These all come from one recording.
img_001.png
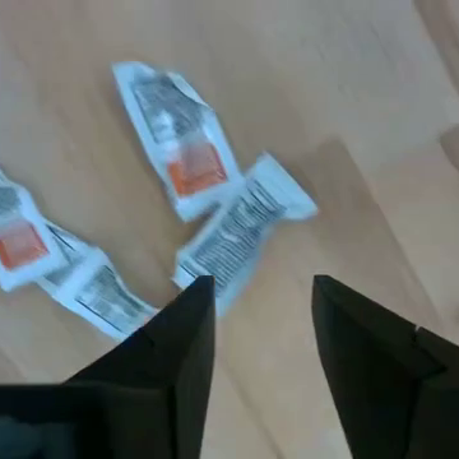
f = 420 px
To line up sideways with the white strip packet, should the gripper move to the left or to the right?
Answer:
Left
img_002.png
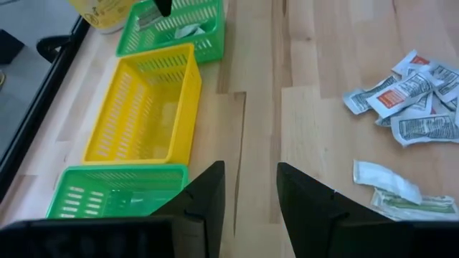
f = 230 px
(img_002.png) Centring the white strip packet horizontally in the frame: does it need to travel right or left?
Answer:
Left
